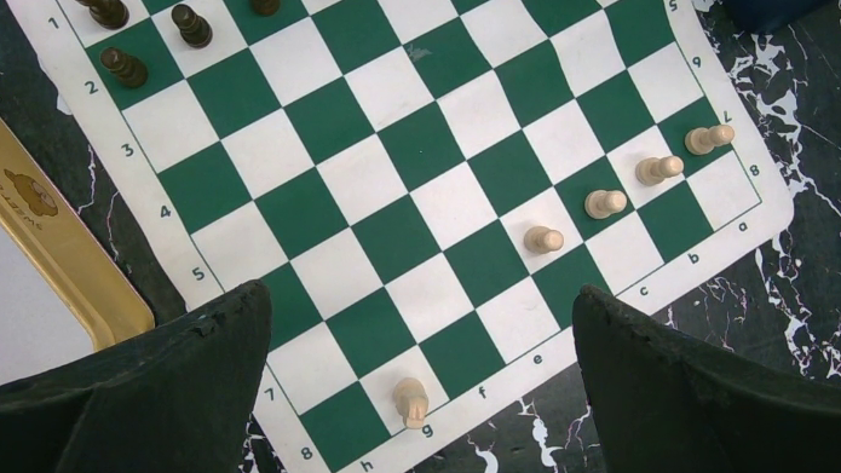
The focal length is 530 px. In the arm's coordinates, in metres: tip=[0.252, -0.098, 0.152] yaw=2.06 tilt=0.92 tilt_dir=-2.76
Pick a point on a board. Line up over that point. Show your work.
Board: at (343, 151)
Where the gripper would land: (388, 274)
Gap right in the picture ~ -0.026 m
Gap up in the picture ~ 0.066 m
Picture right, in the arm's axes = (cos(yaw), sin(yaw)) = (cos(2.06), sin(2.06)) = (-0.470, 0.883)
Picture up, in the arm's axes = (-sin(yaw), cos(yaw)) = (-0.883, -0.470)
Move = gap right * picture right + gap up * picture up = -0.026 * (-0.470, 0.883) + 0.066 * (-0.883, -0.470) = (-0.046, -0.054) m
Target = tip + move = (0.252, -0.098) + (-0.046, -0.054) = (0.206, -0.152) m
Distance to move = sqrt((-0.046)**2 + (-0.054)**2) = 0.071 m
Lined up before moving (within 0.02 m)? 0.071 >= 0.02, so no
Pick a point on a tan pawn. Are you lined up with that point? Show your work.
Tan pawn: at (703, 139)
Where the gripper would land: (388, 274)
Gap right in the picture ~ 0.178 m
Gap up in the picture ~ 0.077 m
Picture right, in the arm's axes = (cos(yaw), sin(yaw)) = (cos(2.06), sin(2.06)) = (-0.470, 0.883)
Picture up, in the arm's axes = (-sin(yaw), cos(yaw)) = (-0.883, -0.470)
Move = gap right * picture right + gap up * picture up = 0.178 * (-0.470, 0.883) + 0.077 * (-0.883, -0.470) = (-0.152, 0.121) m
Target = tip + move = (0.252, -0.098) + (-0.152, 0.121) = (0.100, 0.023) m
Distance to move = sqrt((-0.152)**2 + 0.121**2) = 0.194 m
Lined up (within 0.02 m)? 0.194 >= 0.02, so no
